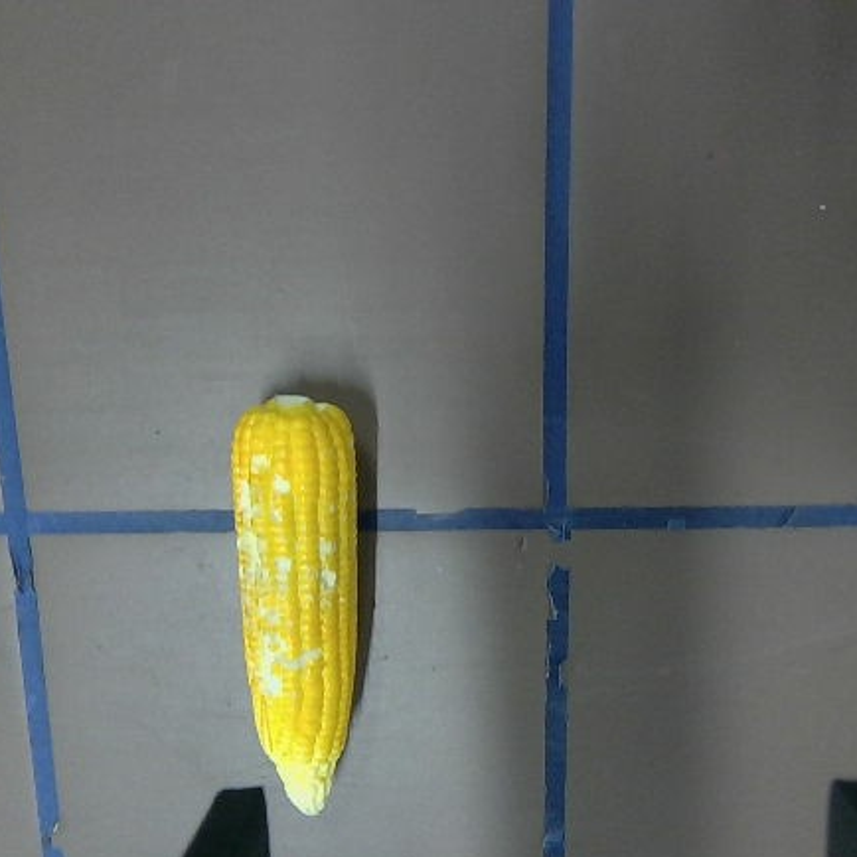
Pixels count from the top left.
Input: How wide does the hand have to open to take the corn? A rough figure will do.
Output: 4 cm.
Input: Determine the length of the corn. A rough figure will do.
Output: 17 cm.
